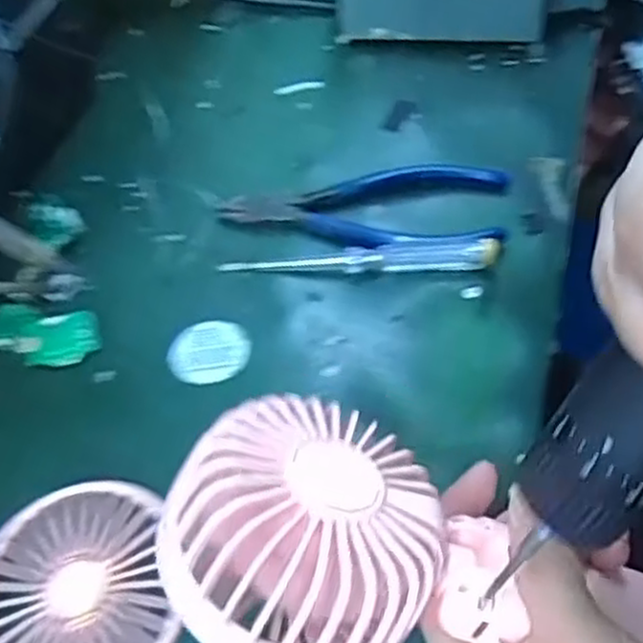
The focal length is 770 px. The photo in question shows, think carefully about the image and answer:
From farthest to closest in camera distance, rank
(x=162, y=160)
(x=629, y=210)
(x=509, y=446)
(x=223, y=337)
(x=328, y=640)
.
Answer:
1. (x=162, y=160)
2. (x=223, y=337)
3. (x=509, y=446)
4. (x=328, y=640)
5. (x=629, y=210)

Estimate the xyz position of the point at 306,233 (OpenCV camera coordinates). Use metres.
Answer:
(-0.007, -0.047, 0.413)

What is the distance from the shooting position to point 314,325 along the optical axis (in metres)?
0.39

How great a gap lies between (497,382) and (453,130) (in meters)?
0.16

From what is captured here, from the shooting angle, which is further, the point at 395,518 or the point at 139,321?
the point at 139,321

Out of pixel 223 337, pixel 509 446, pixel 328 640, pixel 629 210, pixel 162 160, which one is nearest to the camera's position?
pixel 629 210

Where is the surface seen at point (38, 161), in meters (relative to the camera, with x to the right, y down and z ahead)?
(-0.157, -0.091, 0.445)

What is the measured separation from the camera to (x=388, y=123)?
44.6 cm

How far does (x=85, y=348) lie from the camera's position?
39.0cm

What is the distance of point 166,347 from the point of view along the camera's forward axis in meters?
0.39

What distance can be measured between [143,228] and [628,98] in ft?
1.95

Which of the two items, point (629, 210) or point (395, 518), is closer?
point (629, 210)

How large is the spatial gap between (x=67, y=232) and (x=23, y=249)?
12.9 cm

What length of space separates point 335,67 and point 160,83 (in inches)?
4.15

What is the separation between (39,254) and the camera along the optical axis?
0.29 meters

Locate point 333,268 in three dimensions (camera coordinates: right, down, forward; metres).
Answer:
(0.007, -0.028, 0.398)

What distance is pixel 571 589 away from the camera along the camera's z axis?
240 millimetres

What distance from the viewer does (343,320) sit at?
390mm

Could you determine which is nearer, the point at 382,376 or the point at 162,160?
the point at 382,376

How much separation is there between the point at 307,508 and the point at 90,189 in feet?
0.90

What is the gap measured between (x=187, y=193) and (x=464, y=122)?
166 mm

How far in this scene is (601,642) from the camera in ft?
0.76

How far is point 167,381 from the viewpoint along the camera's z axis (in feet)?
1.25
